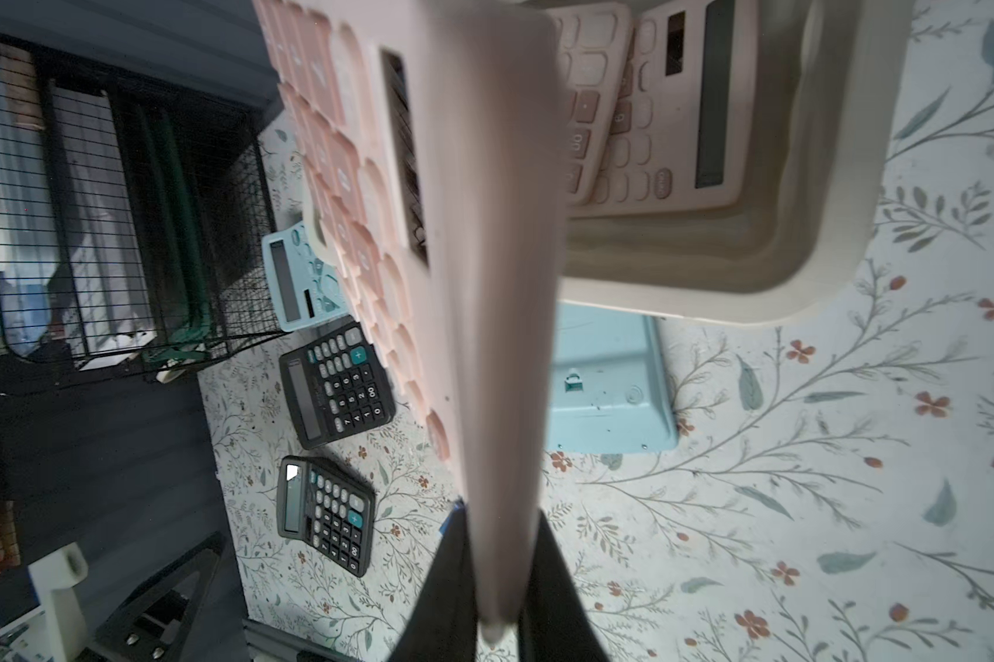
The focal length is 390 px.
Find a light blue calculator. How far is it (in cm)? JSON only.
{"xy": [306, 295], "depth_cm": 50.1}
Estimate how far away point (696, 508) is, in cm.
29.5
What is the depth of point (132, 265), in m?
0.426
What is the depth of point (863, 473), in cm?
23.9
